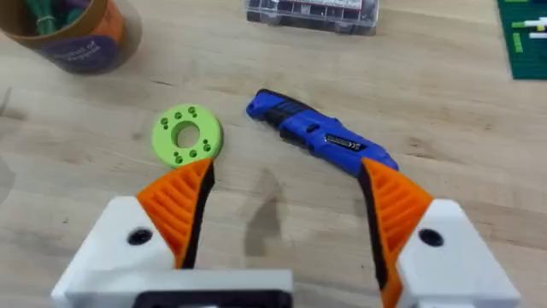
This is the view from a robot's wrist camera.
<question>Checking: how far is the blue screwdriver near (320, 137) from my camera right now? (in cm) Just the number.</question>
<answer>38.4</answer>
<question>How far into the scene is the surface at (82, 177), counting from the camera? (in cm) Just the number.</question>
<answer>42.6</answer>
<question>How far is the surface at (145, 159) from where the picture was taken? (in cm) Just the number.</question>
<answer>42.7</answer>
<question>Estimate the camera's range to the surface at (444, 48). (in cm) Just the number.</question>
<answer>43.6</answer>
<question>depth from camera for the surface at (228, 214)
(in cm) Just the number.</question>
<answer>41.6</answer>
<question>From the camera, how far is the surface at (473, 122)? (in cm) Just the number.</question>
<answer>42.3</answer>
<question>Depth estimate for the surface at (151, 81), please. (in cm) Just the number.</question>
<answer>44.1</answer>
